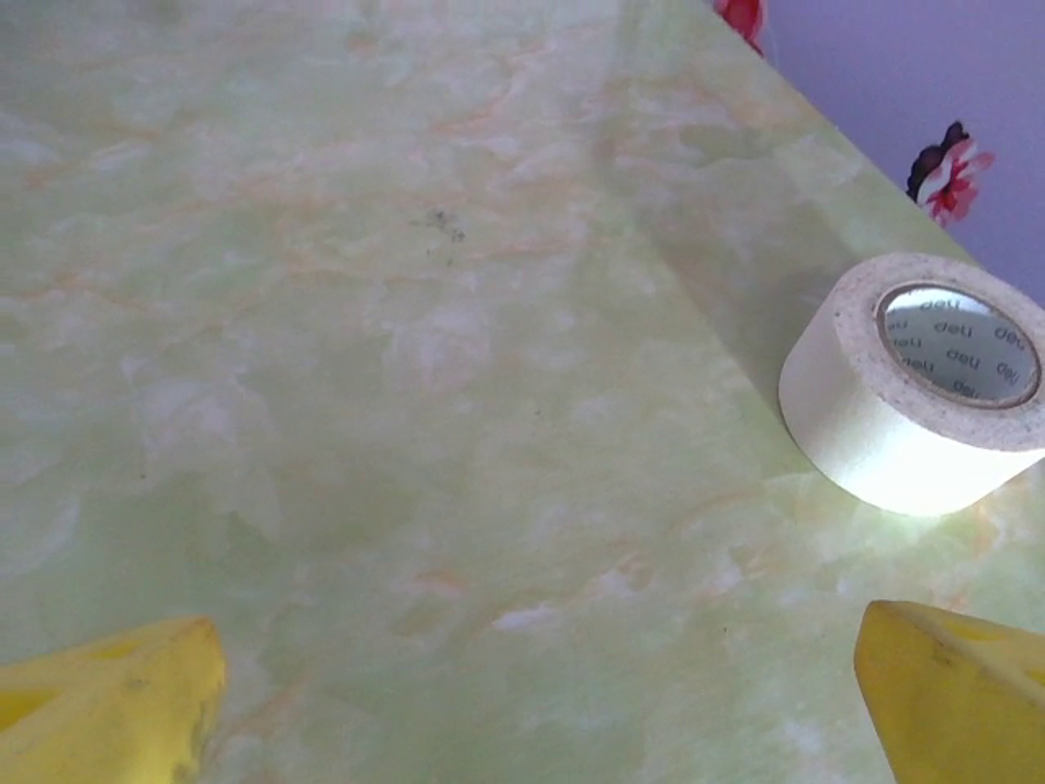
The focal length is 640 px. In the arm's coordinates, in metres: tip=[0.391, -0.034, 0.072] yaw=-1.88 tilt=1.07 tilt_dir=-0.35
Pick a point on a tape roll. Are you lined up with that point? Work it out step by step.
Tape roll: pixel (911, 391)
Where the gripper would land if lowered vertically: (522, 715)
Error right in the picture ≈ 0.095 m
Error up in the picture ≈ 0.066 m
Picture right, in the arm's axes = (cos(yaw), sin(yaw)) = (cos(-1.88), sin(-1.88)) = (-0.304, -0.953)
Picture up, in the arm's axes = (-sin(yaw), cos(yaw)) = (0.953, -0.304)
Move = error right × picture right + error up × picture up = 0.095 × (-0.304, -0.953) + 0.066 × (0.953, -0.304) = (0.034, -0.111) m
Target = tip + move = (0.391, -0.034) + (0.034, -0.111) = (0.425, -0.145) m
Distance to move = √(0.034² + (-0.111)²) = 0.116 m
Lined up (within 0.02 m)? 0.116 ≥ 0.02, so no
